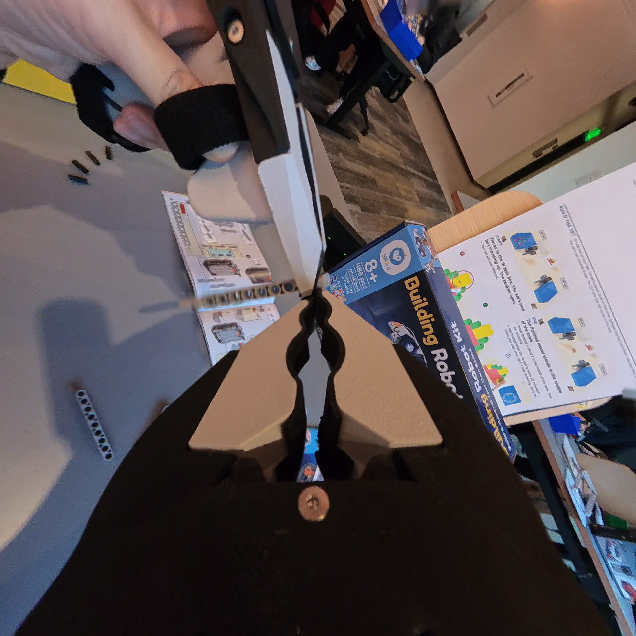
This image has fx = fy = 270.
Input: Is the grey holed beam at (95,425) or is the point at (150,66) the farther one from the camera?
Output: The grey holed beam at (95,425)
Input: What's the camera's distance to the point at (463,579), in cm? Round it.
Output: 4 centimeters
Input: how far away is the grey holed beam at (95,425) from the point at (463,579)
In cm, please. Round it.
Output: 32 centimeters
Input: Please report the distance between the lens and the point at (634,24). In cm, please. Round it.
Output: 429 centimeters
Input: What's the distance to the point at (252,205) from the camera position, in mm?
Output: 123 millimeters
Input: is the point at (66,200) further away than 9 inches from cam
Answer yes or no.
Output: Yes
